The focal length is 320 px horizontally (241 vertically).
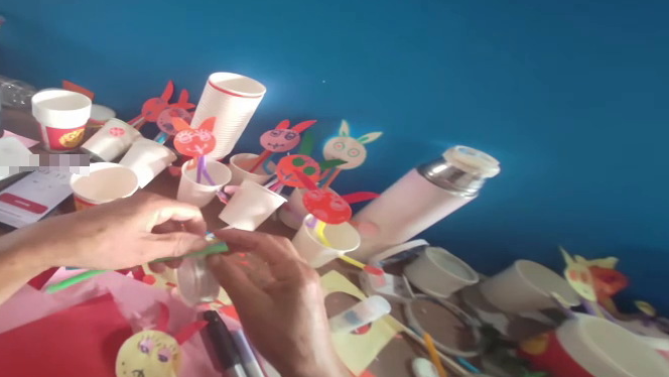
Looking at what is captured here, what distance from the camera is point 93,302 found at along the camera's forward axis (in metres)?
0.27

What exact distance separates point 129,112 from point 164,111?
0.319 ft

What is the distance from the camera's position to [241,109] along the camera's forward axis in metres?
0.37

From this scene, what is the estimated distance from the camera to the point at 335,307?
44.2 cm

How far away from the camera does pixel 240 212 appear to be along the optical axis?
0.41 metres

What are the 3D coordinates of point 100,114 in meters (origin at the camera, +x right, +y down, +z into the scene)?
(-0.365, -0.151, 0.410)

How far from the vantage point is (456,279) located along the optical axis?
0.51m

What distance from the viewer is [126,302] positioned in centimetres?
29.1

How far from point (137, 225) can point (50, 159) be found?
1.059 ft

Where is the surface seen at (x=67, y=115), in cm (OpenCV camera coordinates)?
(-34.7, -12.1, 32.3)

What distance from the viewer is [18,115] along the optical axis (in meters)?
0.37

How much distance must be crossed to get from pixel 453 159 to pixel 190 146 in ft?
0.95

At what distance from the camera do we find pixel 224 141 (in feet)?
1.30

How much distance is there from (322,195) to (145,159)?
0.23 meters

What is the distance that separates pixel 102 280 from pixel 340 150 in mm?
345

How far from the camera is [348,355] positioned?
394mm

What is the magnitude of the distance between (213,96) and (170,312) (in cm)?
31.1

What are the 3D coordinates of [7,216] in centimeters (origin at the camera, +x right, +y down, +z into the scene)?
(-33.3, 5.1, 25.2)
